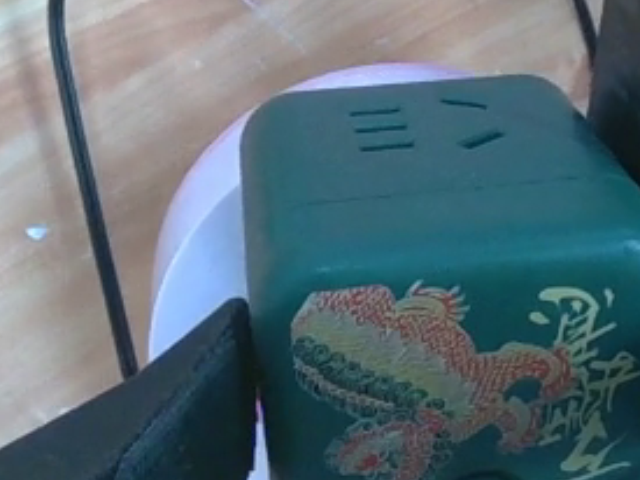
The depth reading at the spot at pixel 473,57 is 26 cm.
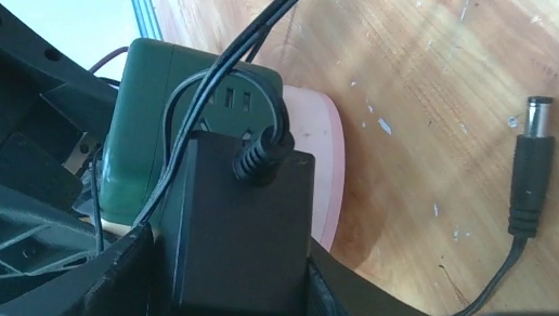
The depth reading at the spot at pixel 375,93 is 18 cm.
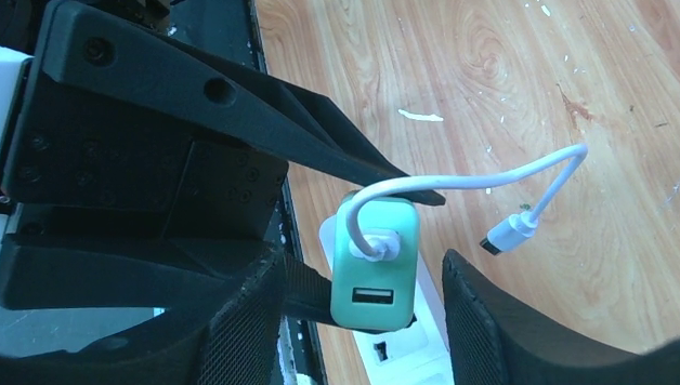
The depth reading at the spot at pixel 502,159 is 28 cm.
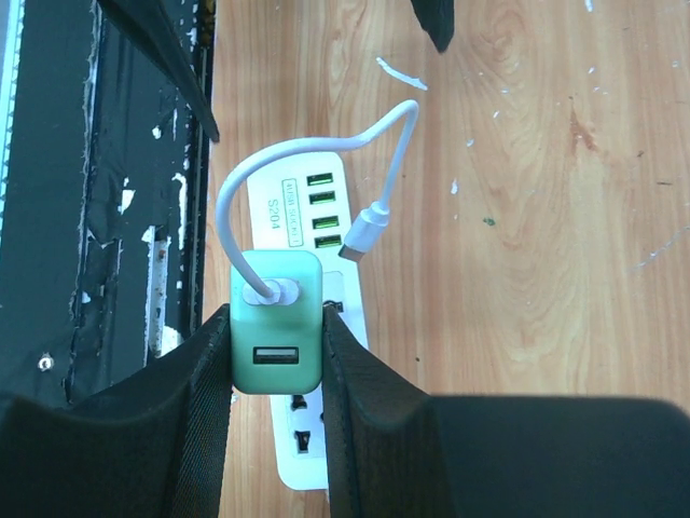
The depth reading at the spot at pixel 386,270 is 25 cm.
